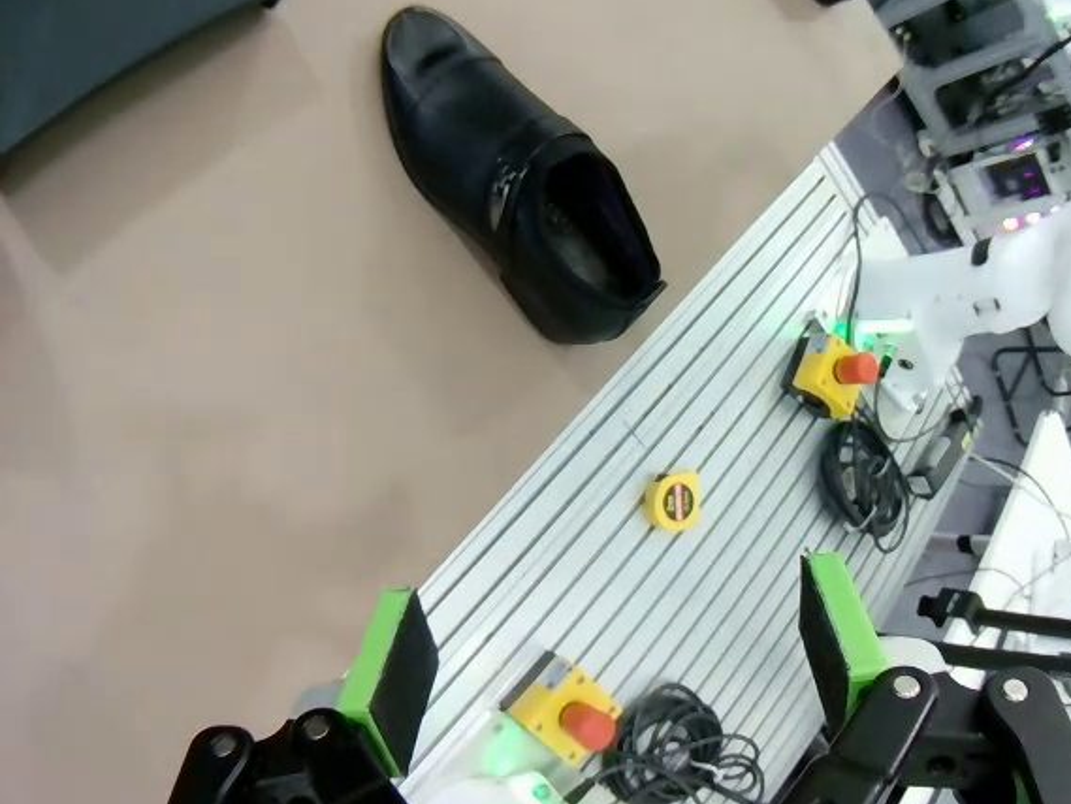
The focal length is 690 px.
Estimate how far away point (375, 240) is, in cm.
42.7
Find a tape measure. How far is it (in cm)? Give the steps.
Position in the image: (672, 499)
Edges: (671, 473), (671, 531)
Size in pixels = 531 - 473 = 58 px
True size: about 6.0 cm
Depth = focal length * true size / size in pixels = 690 * 6.0 / 58 = 71.4 cm
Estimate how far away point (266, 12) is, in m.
0.383
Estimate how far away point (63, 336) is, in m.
0.315
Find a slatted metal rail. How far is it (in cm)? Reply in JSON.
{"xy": [640, 575], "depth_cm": 69.3}
